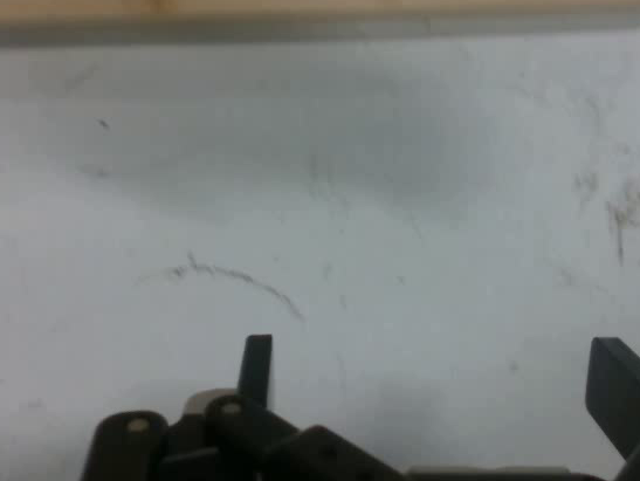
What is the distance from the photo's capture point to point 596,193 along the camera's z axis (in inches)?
10.35

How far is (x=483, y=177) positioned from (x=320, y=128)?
0.063 metres

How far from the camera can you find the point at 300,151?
0.256m

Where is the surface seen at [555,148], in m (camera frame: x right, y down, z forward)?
(0.086, -0.034, 0.260)

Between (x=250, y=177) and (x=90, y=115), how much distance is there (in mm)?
61

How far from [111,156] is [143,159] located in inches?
0.44

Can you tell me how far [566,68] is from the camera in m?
0.257

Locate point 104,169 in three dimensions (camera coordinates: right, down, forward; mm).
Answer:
(-77, -26, 253)

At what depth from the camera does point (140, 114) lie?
0.252 m

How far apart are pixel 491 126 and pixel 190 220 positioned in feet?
0.377

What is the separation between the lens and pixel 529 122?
25.9 centimetres

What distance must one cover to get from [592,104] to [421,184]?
68 millimetres

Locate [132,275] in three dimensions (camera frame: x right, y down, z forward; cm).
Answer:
(-6.8, 1.3, 25.9)

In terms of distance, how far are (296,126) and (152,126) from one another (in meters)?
0.052

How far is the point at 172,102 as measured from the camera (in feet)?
0.826

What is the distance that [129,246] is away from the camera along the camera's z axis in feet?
0.844

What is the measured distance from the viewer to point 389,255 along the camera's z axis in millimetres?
262

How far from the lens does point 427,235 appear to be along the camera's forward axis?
26.2 centimetres
